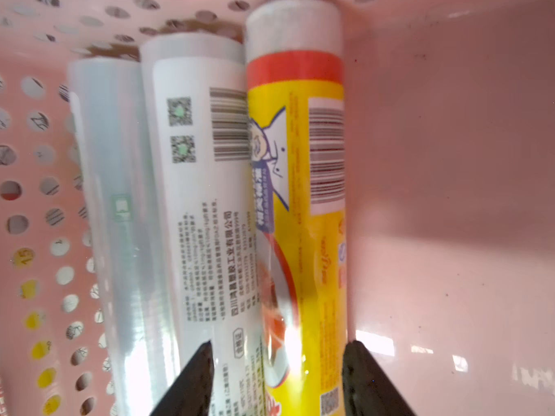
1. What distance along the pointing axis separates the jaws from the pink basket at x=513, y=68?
~55mm
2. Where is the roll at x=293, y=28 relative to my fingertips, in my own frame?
right by 4mm, up by 96mm, forward by 48mm
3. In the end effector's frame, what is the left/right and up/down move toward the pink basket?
right by 90mm, up by 84mm
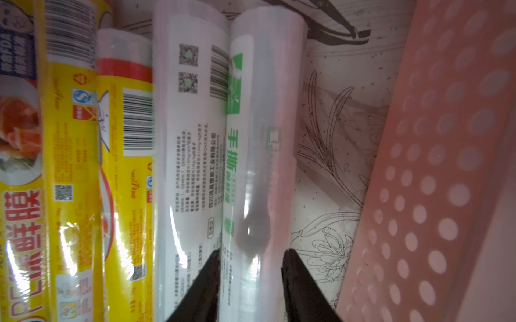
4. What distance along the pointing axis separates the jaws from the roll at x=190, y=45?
~50mm
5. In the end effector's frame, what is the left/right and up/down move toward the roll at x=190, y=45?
left by 35mm, up by 95mm
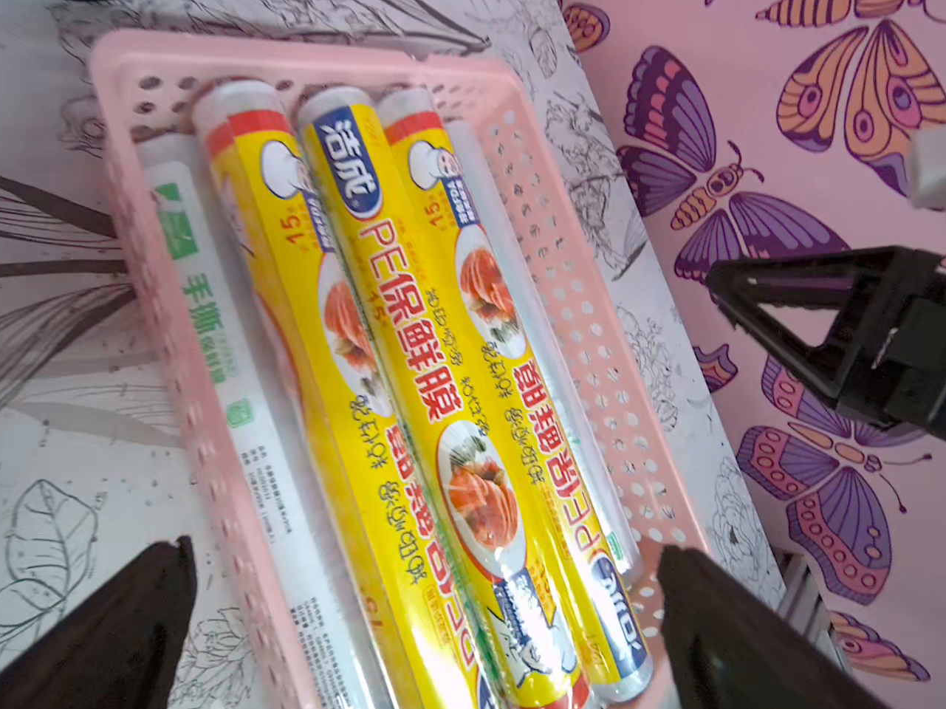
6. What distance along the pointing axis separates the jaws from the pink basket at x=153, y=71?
~143mm
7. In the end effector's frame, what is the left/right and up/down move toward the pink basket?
left by 105mm, up by 73mm
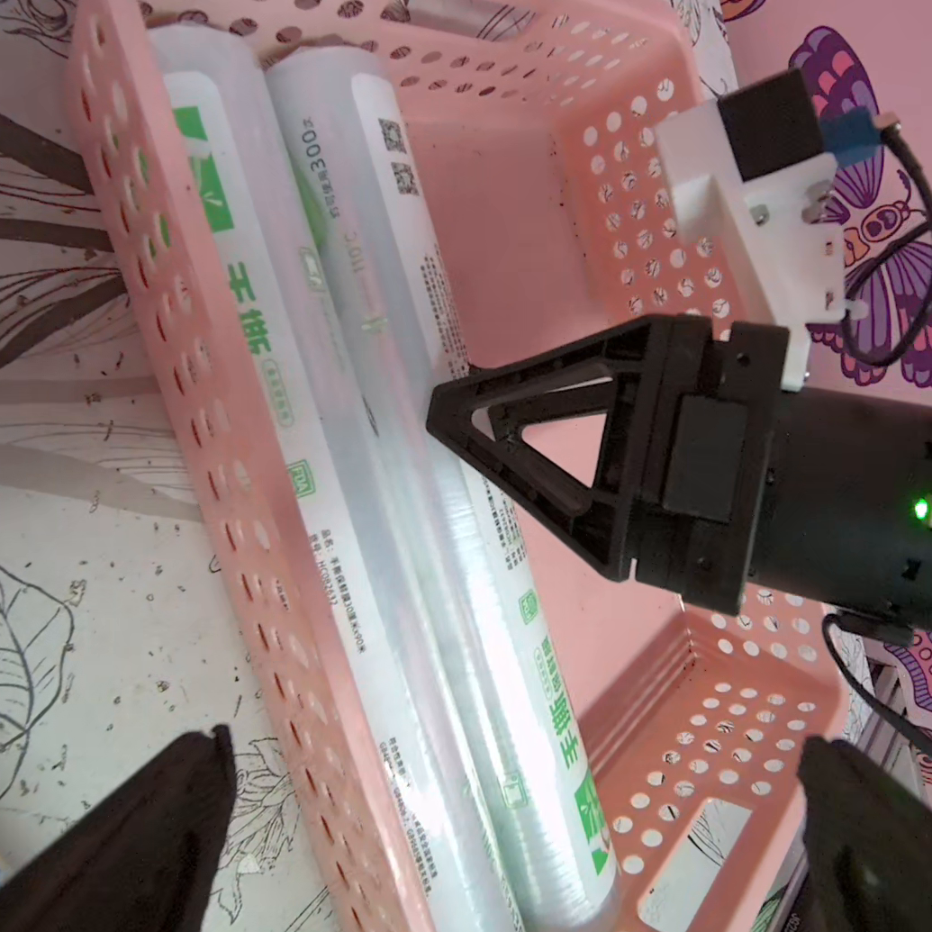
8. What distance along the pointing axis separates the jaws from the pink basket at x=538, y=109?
~277mm
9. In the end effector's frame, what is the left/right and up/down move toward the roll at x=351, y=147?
left by 53mm, up by 75mm
